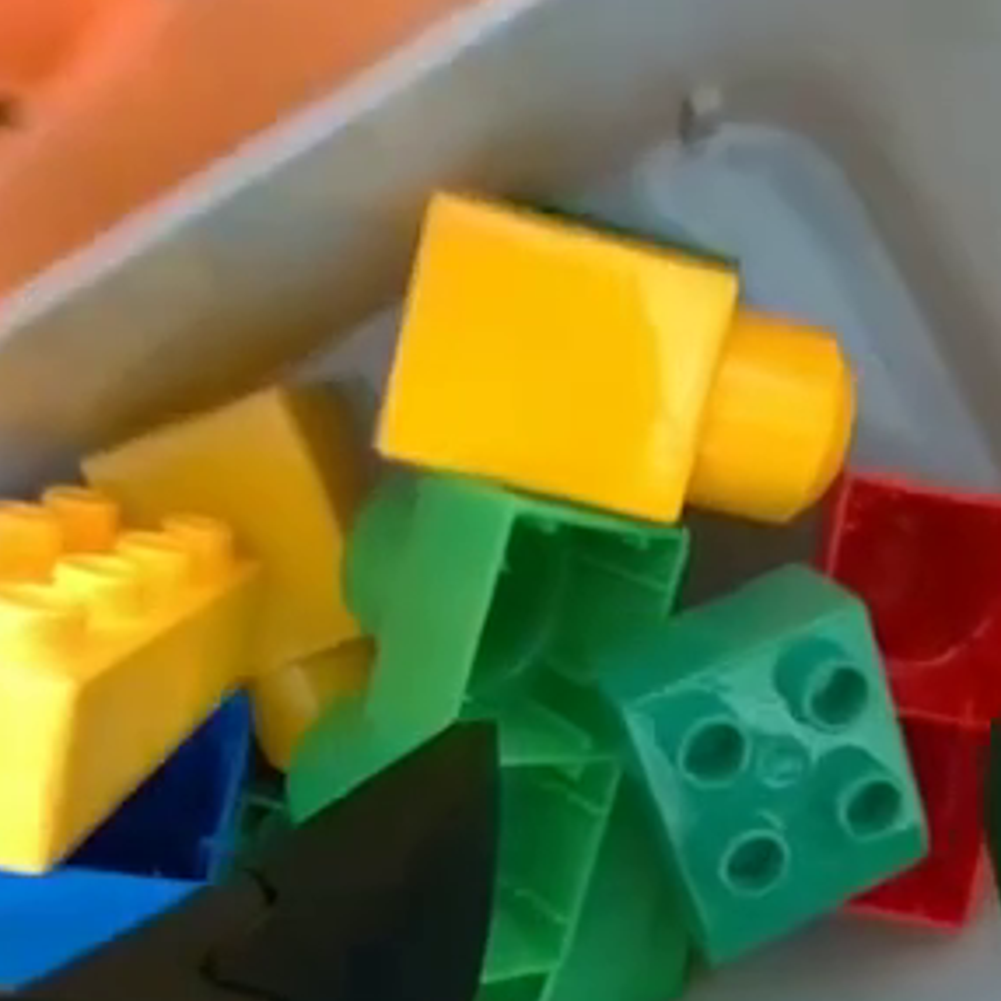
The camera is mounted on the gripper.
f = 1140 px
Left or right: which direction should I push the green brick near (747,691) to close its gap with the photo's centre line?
left
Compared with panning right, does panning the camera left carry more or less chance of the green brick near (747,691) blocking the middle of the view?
less
